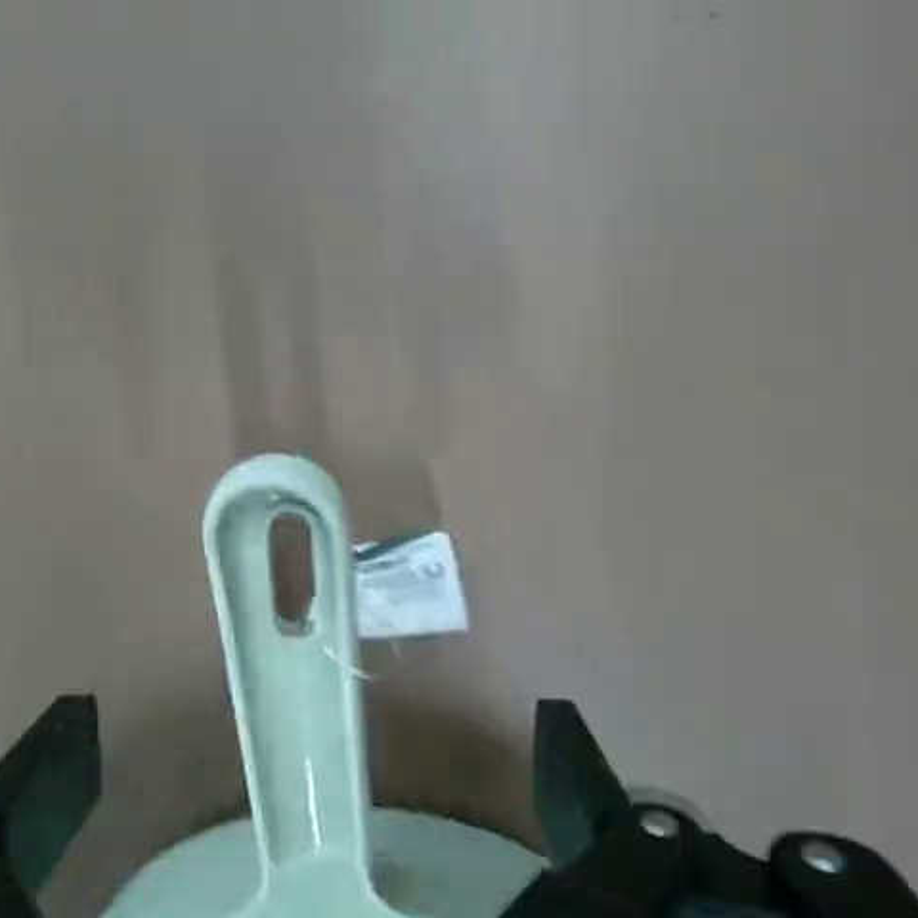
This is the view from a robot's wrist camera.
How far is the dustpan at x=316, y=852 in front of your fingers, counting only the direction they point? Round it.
4 cm
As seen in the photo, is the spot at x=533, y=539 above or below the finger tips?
Above
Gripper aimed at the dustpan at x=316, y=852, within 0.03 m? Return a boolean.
False
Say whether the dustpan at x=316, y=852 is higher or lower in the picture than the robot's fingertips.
Lower
